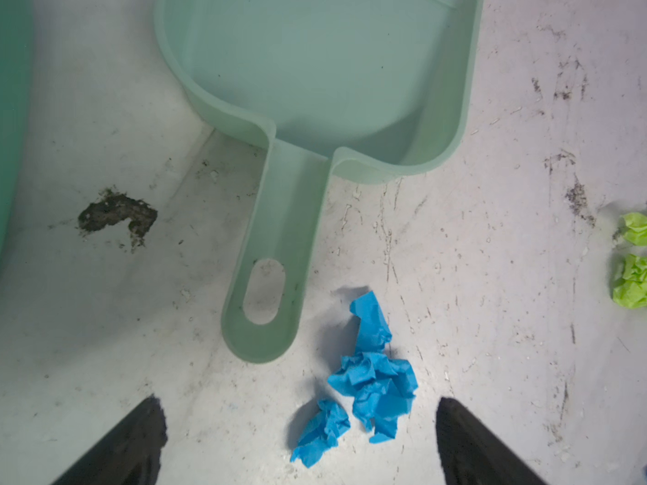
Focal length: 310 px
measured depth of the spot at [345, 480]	15.8 cm.
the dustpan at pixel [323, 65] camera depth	16.0 cm.
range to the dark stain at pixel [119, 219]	13.4 cm.
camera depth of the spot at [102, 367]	13.1 cm.
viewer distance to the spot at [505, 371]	18.3 cm.
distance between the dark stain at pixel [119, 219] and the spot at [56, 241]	2.7 cm.
